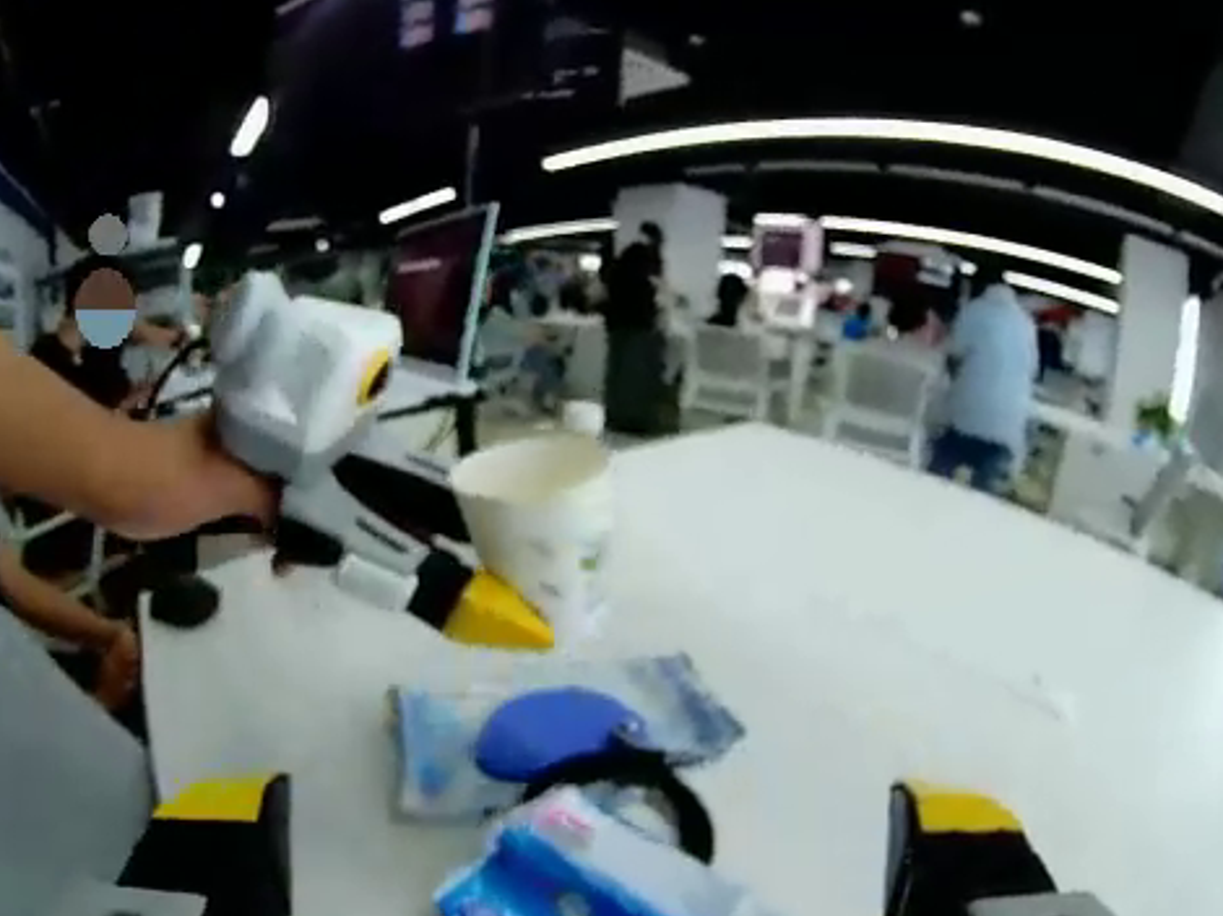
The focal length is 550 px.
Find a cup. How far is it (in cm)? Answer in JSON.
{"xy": [534, 552], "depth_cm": 22.0}
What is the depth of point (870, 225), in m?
4.388
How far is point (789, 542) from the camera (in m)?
0.626
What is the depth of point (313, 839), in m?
0.260
